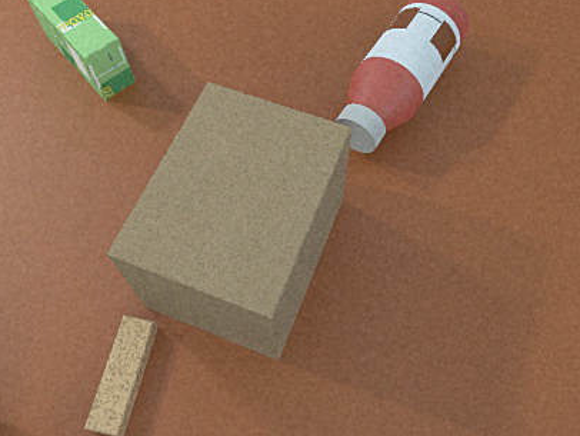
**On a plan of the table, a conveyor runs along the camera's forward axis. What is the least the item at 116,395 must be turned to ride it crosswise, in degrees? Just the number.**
78

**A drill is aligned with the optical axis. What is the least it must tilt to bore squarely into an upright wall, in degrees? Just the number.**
65

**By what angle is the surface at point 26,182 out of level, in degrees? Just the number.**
0

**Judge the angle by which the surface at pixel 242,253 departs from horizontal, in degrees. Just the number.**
0

